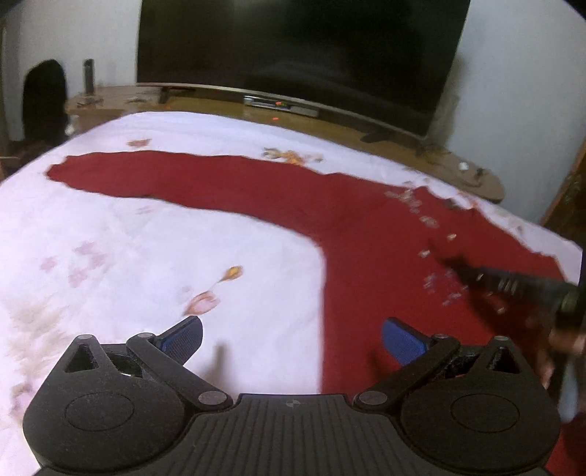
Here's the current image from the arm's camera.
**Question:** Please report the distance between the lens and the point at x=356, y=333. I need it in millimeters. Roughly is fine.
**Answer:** approximately 190 mm

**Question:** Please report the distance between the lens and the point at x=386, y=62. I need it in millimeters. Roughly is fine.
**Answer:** approximately 693 mm

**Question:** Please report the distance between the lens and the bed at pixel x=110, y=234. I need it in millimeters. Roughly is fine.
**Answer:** approximately 210 mm

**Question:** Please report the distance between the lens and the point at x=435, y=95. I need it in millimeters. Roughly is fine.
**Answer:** approximately 726 mm

